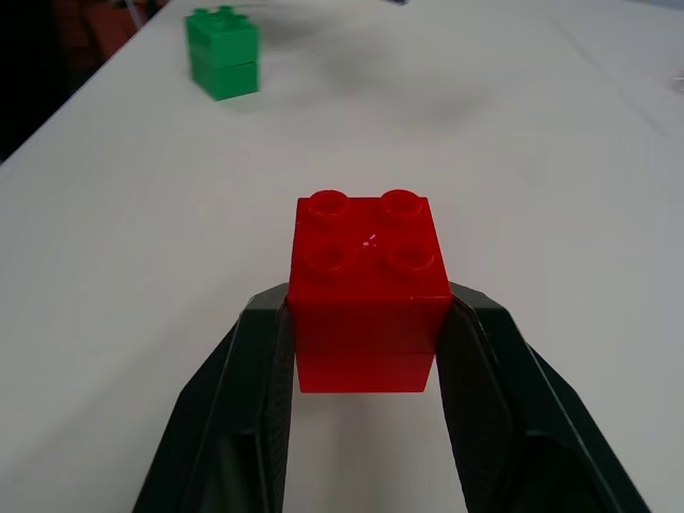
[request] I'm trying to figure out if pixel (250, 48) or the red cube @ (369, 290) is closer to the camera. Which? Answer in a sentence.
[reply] The nearer one is the red cube @ (369, 290).
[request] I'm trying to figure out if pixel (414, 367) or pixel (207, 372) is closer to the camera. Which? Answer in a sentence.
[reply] The nearer one is pixel (207, 372).
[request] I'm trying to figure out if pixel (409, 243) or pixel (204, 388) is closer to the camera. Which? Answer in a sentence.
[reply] The nearer one is pixel (204, 388).
